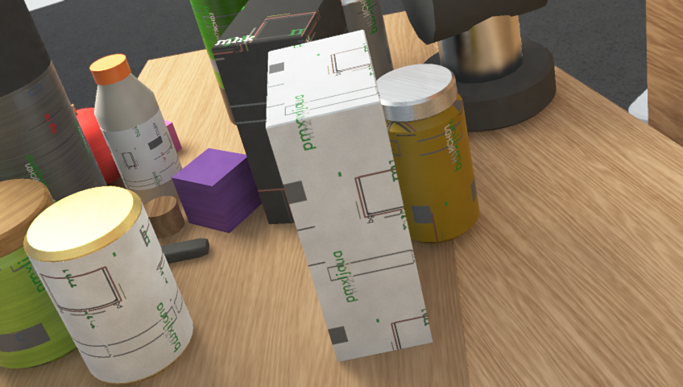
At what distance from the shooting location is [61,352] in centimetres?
55.6

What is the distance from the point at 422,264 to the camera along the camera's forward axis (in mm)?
563

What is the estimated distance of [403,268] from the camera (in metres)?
0.466

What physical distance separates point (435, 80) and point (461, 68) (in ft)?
0.542

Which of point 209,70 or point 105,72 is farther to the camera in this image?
point 209,70

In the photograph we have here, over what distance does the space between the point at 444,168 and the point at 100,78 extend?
30.1 centimetres

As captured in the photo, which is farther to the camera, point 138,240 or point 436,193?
point 436,193

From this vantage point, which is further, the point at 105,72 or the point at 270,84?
the point at 105,72

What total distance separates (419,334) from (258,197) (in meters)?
0.226

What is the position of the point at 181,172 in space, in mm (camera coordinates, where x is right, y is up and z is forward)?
(-128, 17, 654)

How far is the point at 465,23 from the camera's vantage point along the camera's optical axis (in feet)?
2.149

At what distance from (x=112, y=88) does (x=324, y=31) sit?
0.193 m

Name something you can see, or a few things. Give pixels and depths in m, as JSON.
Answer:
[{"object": "cylinder", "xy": [164, 216], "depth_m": 0.654}, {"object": "cube", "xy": [217, 189], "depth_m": 0.629}, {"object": "jar", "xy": [430, 151], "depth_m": 0.531}, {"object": "box", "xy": [345, 194], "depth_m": 0.437}]

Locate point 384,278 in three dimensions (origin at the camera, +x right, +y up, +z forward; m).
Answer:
(0.025, -0.049, 0.469)

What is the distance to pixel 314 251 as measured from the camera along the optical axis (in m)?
0.455

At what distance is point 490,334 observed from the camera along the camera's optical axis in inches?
19.57

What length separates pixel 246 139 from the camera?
602mm

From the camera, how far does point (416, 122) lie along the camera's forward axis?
52.4cm
